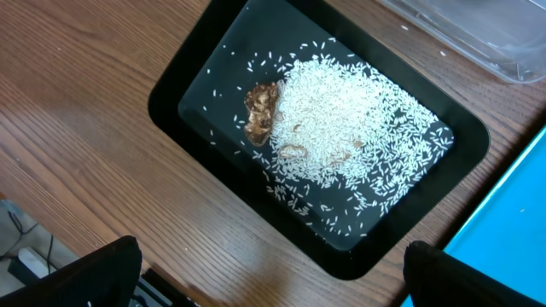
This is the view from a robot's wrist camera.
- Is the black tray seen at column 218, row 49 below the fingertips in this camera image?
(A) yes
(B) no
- (B)
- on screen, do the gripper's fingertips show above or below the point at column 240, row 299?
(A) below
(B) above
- (B)
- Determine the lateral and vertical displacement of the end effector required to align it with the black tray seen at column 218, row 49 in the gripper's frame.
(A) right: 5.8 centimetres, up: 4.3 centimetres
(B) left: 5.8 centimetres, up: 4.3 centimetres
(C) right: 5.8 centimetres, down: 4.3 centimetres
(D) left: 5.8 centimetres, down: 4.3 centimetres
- (B)
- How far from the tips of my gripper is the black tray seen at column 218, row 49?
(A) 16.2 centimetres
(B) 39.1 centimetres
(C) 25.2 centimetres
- (C)
